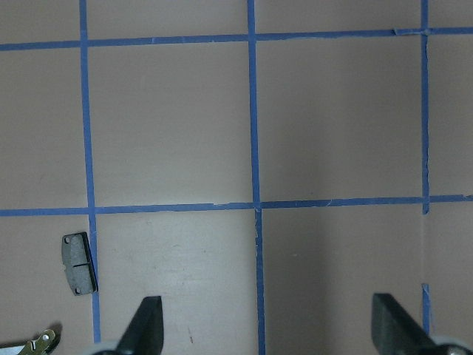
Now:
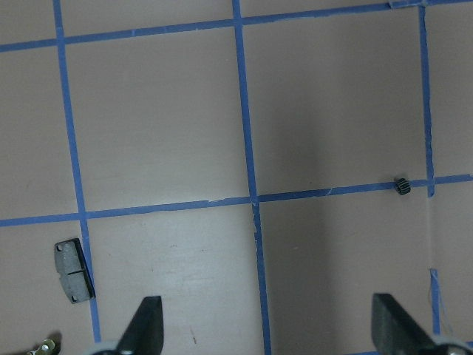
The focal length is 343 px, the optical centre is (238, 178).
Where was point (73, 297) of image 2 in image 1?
[76, 289]
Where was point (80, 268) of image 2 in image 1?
[85, 261]
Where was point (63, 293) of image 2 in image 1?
[67, 285]
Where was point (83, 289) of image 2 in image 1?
[87, 282]
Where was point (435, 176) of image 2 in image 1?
[430, 194]
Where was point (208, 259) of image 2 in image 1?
[209, 260]
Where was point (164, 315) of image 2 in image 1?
[163, 312]
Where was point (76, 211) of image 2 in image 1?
[86, 205]
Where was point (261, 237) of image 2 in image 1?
[261, 242]
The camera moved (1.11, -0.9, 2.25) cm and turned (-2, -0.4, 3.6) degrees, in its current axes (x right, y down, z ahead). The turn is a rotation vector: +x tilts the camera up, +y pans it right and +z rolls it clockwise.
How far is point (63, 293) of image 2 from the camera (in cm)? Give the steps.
In image 1: (67, 285)
Lens distortion: small
Corrected for the turn = (67, 285) rotated by (2, 0.4, -3.6) degrees = (78, 282)
Disparity in x = 78 - 63 = 15 px
Pixels from centre = 78 - 238 = -160 px
Depth = (focal length · move right - pixels from centre · move ahead) / disparity = (343 · 1.11 - (-160) · 2.25) / 15 = (380.73 - (-360)) / 15 = 740.73 / 15 = 49.4 cm
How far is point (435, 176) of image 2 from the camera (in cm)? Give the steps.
In image 1: (430, 194)
Lens distortion: small
Corrected for the turn = (430, 194) rotated by (2, 0.4, -3.6) degrees = (433, 170)
Disparity in y = 170 - 176 = -6 px, too small to triangulate
Depth by eye ≈ 47.0 cm
